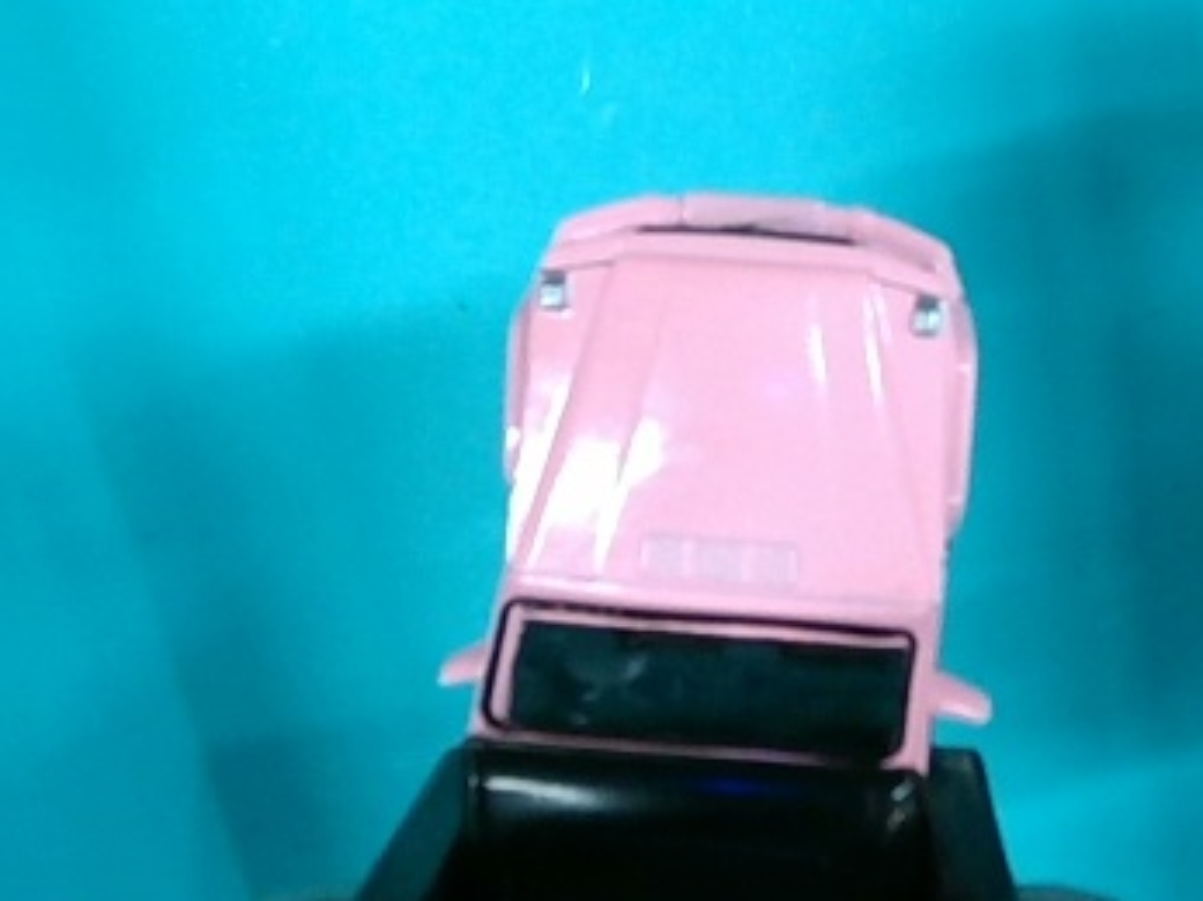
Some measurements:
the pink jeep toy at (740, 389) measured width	4.7 cm
